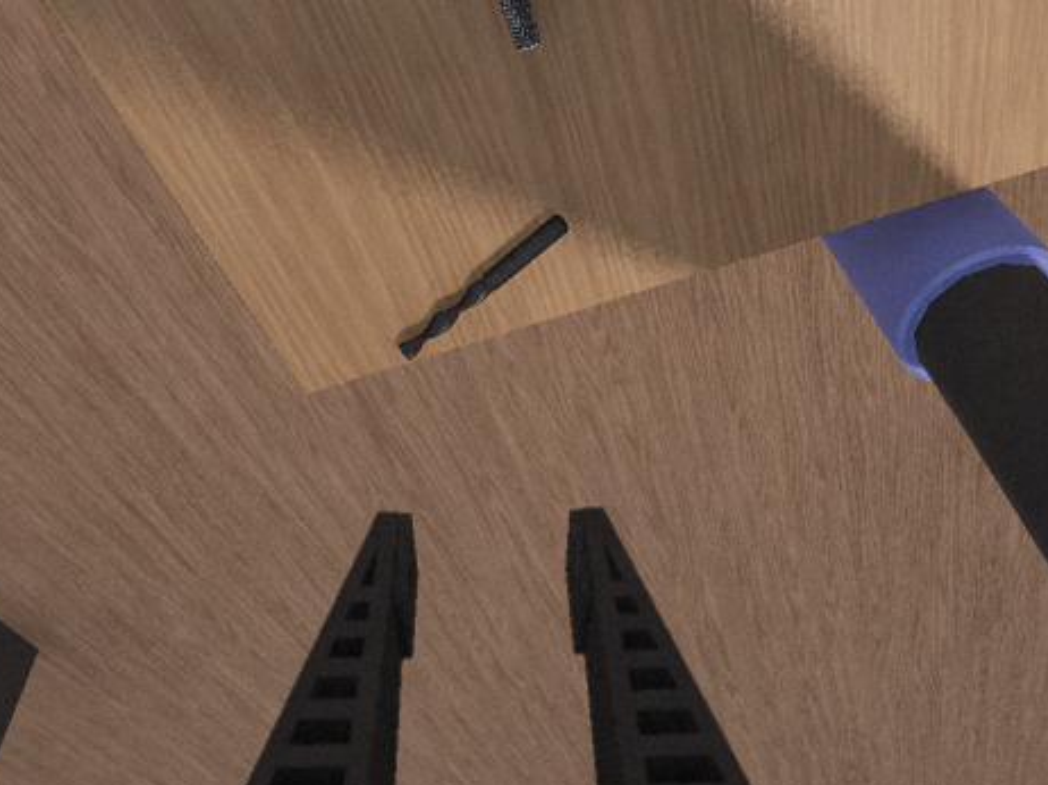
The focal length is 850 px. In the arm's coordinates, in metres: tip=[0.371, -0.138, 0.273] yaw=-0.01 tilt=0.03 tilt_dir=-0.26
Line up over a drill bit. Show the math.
Drill bit: at (491, 282)
Where the gripper would land: (462, 28)
Gap right in the picture ≈ 0.010 m
Gap up in the picture ≈ -0.119 m
Picture right, in the arm's axes = (cos(yaw), sin(yaw)) = (cos(-0.01), sin(-0.01)) = (1.000, -0.010)
Picture up, in the arm's axes = (-sin(yaw), cos(yaw)) = (0.010, 1.000)
Move = gap right × picture right + gap up × picture up = 0.010 × (1.000, -0.010) + (-0.119) × (0.010, 1.000) = (0.009, -0.119) m
Goal = tip + move = (0.371, -0.138) + (0.009, -0.119) = (0.380, -0.257) m
Distance to move = √(0.009² + (-0.119)²) = 0.119 m
Lined up before the move (within 0.02 m)? 0.119 ≥ 0.02, so no
